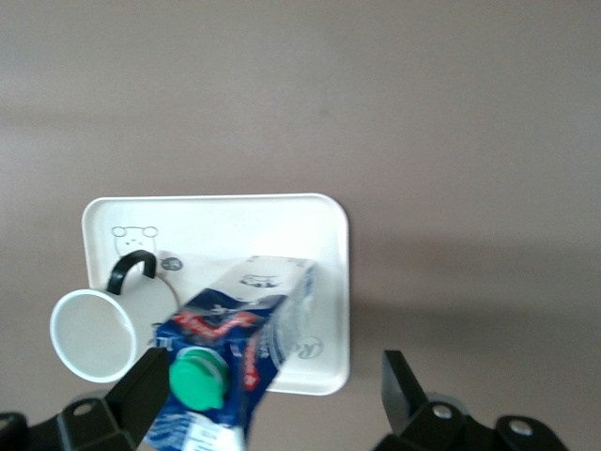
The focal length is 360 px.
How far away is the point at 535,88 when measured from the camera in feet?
1.048

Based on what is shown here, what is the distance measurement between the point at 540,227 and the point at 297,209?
9.13 inches

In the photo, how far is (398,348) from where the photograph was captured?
0.382 meters

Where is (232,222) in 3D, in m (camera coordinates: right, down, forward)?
(-0.076, -0.005, 0.395)

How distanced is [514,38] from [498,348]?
0.291m

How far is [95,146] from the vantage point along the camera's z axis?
41.5 centimetres

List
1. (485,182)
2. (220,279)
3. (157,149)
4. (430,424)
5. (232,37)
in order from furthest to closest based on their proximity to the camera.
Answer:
1. (157,149)
2. (232,37)
3. (485,182)
4. (220,279)
5. (430,424)

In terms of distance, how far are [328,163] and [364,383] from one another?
24.1 centimetres

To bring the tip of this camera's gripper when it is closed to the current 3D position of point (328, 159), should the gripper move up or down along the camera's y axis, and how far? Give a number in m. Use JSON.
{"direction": "up", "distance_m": 0.128}

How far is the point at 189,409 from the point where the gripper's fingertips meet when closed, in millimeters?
80

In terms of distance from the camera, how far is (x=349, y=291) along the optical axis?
382 mm

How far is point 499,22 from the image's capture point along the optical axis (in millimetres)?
317

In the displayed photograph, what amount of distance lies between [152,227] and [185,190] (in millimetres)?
61

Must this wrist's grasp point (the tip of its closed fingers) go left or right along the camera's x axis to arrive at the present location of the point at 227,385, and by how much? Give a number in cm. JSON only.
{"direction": "left", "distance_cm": 3.1}

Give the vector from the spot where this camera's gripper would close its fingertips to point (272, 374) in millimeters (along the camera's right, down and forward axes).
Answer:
(-12, 53, 114)

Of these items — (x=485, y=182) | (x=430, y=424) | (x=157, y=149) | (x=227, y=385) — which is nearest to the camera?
(x=430, y=424)

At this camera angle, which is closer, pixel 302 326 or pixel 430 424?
pixel 430 424

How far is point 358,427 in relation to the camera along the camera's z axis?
40.5 centimetres

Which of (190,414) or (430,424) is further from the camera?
(190,414)

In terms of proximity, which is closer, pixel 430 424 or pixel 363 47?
pixel 430 424

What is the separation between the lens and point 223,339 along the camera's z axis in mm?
213

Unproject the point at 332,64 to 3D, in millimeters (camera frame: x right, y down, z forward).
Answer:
(29, -157, 351)

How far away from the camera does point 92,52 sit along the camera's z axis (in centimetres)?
39.8

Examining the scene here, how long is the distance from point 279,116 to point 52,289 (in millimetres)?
365

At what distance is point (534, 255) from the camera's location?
0.341 metres

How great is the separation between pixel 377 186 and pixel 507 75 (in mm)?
150

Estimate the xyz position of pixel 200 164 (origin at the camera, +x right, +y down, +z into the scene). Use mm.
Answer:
(-111, -67, 393)
